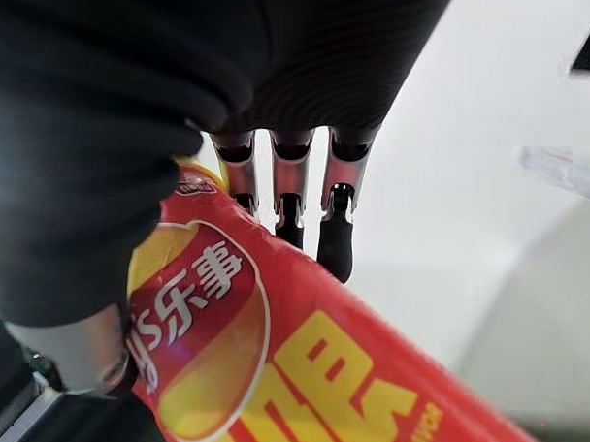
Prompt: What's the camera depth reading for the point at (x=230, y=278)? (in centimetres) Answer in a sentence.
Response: The distance from the camera to the point at (x=230, y=278) comes out to 8.2 cm.

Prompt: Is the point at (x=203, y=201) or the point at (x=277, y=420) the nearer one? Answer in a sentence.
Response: Comparing how far the point at (x=203, y=201) and the point at (x=277, y=420) are from the camera, the nearer is the point at (x=277, y=420).

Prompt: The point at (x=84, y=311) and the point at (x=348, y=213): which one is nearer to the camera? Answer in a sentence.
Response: Between the point at (x=84, y=311) and the point at (x=348, y=213), the one that comes first in depth is the point at (x=84, y=311).

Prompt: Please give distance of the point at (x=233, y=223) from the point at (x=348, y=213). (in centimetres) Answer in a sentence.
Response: Measured point to point, the point at (x=233, y=223) and the point at (x=348, y=213) are 6.5 cm apart.

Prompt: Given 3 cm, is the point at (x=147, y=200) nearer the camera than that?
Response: No.

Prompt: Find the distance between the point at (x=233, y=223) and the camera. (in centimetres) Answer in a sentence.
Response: The point at (x=233, y=223) appears at a camera distance of 9.2 cm.

